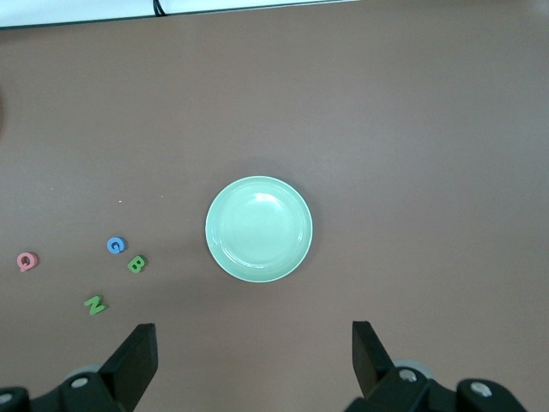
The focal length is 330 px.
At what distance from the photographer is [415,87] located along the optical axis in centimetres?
62.7

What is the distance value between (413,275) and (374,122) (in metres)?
0.30

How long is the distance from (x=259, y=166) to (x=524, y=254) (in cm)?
54.3

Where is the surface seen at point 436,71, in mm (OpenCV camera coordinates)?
(303, -258, 626)

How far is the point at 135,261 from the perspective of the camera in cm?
63.4

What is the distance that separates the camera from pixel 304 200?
0.61 meters

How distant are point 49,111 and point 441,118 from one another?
0.75 m

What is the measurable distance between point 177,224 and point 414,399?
1.936 ft

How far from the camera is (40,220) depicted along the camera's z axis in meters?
0.64

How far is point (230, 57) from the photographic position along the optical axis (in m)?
0.62

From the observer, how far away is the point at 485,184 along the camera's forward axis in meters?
0.63

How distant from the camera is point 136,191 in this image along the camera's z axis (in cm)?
63.4

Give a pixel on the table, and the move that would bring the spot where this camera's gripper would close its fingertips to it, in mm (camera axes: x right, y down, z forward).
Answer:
[430,130], offset (304, -207, 466)

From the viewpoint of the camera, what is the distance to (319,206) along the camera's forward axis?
2.086 feet

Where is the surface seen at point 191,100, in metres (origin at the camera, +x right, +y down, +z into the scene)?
(-0.161, -0.202, 0.628)
